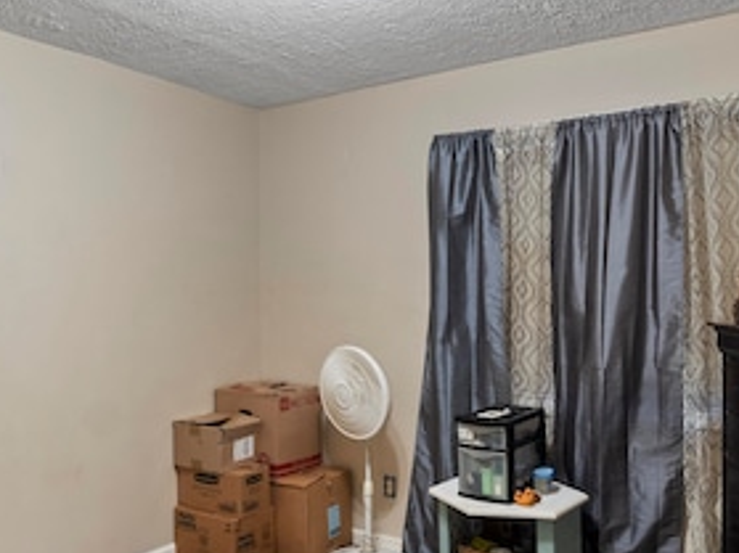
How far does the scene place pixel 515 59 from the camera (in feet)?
12.0

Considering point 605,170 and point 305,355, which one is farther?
point 305,355

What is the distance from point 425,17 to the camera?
121 inches

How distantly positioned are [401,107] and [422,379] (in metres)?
1.35

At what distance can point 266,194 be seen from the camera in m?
4.35

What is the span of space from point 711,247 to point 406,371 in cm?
145

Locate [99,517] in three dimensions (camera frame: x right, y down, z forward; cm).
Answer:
(-121, 108, 333)

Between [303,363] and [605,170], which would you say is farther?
[303,363]

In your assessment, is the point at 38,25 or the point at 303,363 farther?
the point at 303,363

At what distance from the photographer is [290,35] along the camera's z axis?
317 centimetres

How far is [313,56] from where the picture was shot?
3466mm

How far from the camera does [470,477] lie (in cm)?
322

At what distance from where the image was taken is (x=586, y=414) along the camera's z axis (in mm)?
3406

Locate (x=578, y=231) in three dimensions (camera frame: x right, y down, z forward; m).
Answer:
(0.86, -0.19, 3.45)

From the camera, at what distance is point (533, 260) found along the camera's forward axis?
3.61 meters

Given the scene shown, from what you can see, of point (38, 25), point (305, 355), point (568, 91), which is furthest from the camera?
point (305, 355)

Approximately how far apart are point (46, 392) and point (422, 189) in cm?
199

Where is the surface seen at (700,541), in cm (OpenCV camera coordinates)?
(127, 104, 323)

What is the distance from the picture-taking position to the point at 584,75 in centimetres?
352

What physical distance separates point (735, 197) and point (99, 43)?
2.60 meters

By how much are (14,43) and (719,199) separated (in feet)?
9.31

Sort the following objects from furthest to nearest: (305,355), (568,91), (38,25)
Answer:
(305,355), (568,91), (38,25)

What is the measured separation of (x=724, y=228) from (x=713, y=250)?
0.09m
